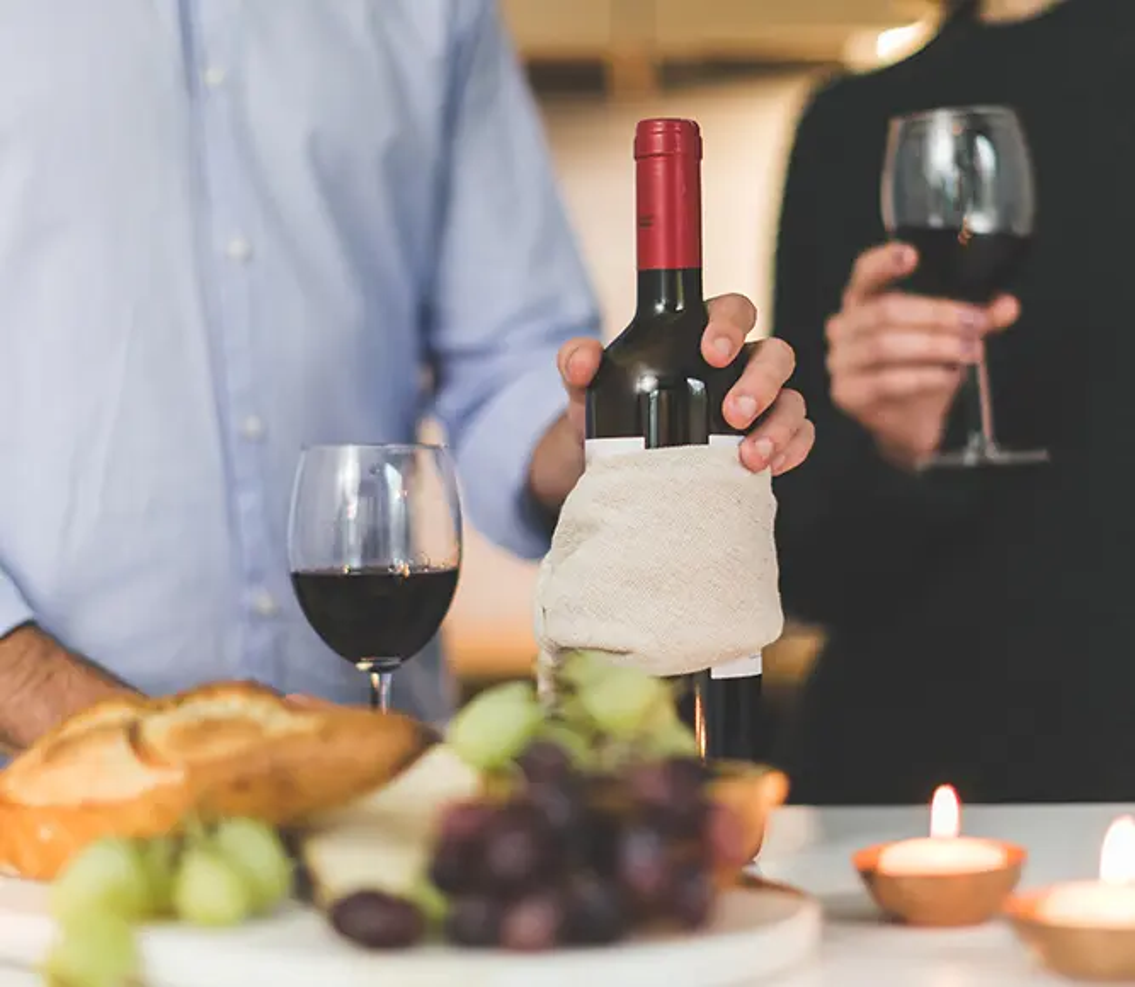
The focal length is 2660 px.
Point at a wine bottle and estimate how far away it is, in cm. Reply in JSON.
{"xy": [673, 385], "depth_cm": 118.6}
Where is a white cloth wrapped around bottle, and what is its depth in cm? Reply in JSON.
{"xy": [662, 562], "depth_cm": 113.1}
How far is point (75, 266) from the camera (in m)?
1.517
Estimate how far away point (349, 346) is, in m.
1.591
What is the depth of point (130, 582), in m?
1.535
